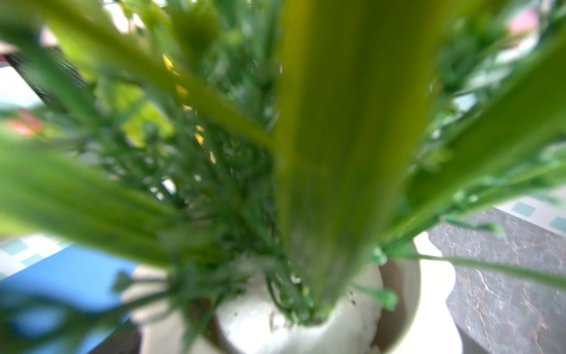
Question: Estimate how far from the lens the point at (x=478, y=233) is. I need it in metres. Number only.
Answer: 0.415

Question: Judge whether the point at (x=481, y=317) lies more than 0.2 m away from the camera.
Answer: Yes.

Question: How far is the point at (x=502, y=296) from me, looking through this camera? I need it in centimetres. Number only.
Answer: 32.8

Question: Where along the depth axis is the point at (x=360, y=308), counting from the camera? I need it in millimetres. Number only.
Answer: 79

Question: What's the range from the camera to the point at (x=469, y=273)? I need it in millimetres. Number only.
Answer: 360

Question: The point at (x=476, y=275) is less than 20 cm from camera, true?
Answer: No.

